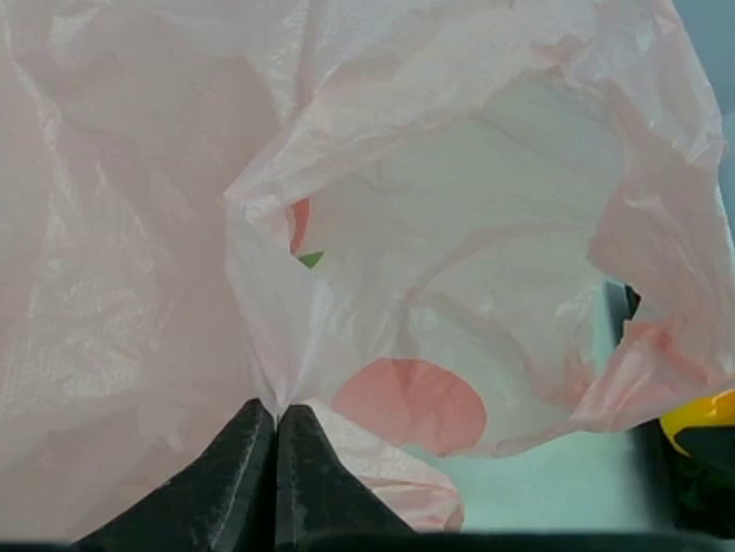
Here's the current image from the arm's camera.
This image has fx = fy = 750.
1. Is the camera closer to point [686, 367] than to point [602, 524]?
A) No
B) Yes
B
